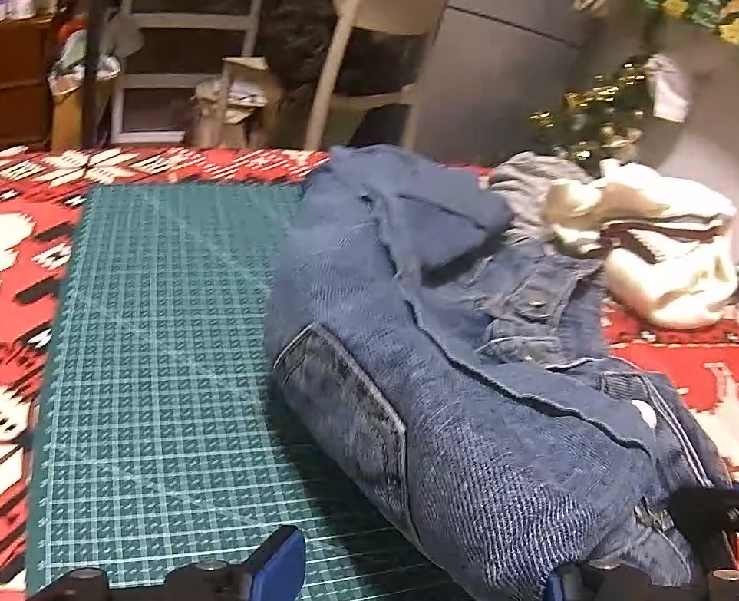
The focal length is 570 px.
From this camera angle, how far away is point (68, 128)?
1.50 metres

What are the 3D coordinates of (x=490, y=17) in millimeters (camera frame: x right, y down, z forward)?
(337, -860, 1533)

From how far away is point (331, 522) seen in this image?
22.1 cm

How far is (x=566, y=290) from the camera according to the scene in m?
0.39

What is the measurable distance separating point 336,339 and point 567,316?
0.24 meters

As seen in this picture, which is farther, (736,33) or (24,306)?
(736,33)

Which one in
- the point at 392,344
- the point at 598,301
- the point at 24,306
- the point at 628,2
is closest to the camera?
the point at 392,344

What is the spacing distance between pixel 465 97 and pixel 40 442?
5.492 feet

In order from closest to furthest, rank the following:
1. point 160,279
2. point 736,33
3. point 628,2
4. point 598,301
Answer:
point 160,279 → point 598,301 → point 736,33 → point 628,2

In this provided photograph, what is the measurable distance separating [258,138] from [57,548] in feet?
5.40

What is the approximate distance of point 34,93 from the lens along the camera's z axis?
1408 millimetres

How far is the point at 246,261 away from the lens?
0.38 metres

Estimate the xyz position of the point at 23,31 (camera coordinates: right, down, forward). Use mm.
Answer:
(-989, -824, 1294)

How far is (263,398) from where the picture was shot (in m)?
0.27

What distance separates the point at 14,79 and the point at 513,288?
1.64 m

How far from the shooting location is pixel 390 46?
1.14 m

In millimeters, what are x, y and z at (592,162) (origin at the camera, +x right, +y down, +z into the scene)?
(638, -427, 1562)

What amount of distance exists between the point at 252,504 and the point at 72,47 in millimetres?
1716

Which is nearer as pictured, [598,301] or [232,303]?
[232,303]

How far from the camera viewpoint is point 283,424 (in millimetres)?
262

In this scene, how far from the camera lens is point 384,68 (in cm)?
117.0

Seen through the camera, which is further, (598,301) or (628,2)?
(628,2)

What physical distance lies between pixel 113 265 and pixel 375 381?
9.41 inches
